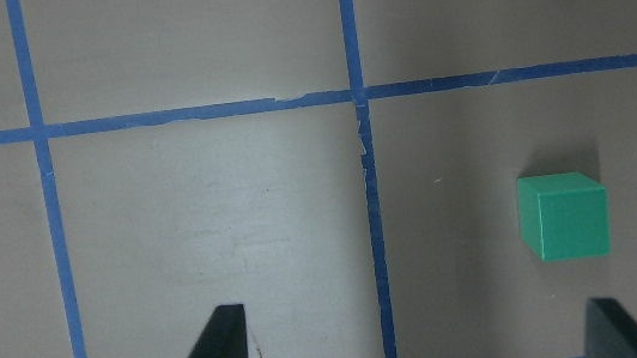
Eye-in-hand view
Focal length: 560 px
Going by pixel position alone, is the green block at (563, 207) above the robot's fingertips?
yes
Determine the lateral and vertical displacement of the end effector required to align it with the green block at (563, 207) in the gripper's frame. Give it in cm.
right by 12.2 cm / down by 3.3 cm
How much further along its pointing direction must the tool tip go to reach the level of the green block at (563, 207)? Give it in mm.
about 227 mm
